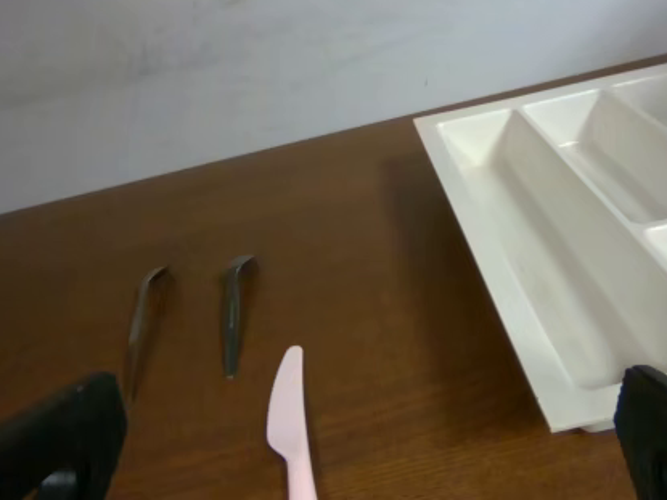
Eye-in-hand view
Prompt: How far does the hand need to go straight ahead to be even with the pale plastic knife, in meters? Roughly is fine.
Response: Around 0.14 metres forward.

Prompt: Where does the pale plastic knife lie vertically with respect to the gripper's line of approach, according to the wrist camera, in meters? Roughly is fine.
Response: Target offset 0.16 metres down.

Prompt: am i left of the pale plastic knife
Response: No.

